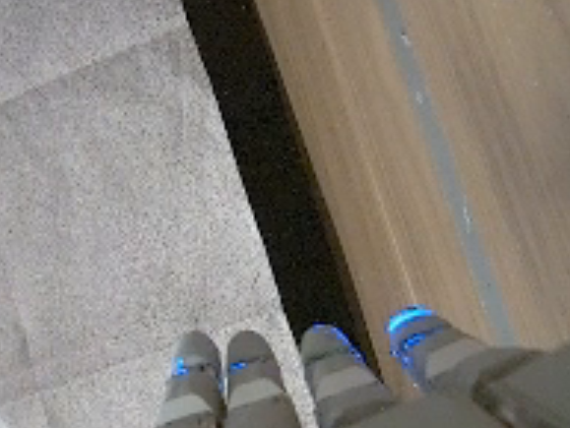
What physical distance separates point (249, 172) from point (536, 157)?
33.8 cm

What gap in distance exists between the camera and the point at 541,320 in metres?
0.273

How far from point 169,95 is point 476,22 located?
308 millimetres

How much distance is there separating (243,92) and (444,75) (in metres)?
0.301

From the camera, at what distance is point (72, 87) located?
0.516 meters

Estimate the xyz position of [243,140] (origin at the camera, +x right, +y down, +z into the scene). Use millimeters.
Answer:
(-39, -56, 571)

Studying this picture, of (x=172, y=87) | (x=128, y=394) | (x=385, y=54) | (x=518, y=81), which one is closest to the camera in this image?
(x=518, y=81)

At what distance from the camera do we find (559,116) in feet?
0.745

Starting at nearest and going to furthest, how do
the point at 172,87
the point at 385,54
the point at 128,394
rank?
1. the point at 385,54
2. the point at 128,394
3. the point at 172,87

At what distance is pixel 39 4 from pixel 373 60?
30.6cm

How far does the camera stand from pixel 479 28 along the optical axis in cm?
25.6

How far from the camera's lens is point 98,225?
0.500 m

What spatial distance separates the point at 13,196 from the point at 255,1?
0.250 m

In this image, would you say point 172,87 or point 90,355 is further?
point 172,87

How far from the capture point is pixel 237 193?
0.515 metres

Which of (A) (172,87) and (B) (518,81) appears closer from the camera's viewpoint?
(B) (518,81)

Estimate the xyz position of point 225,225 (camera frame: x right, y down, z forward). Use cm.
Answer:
(-4.8, 0.8, 51.0)

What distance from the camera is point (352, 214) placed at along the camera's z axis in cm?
47.9

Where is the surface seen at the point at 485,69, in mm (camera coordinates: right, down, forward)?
(63, -44, 260)

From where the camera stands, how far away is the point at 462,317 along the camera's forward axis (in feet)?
1.132

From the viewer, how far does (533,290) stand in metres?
0.273

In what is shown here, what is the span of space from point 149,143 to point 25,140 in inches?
4.02

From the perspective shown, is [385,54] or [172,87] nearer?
[385,54]
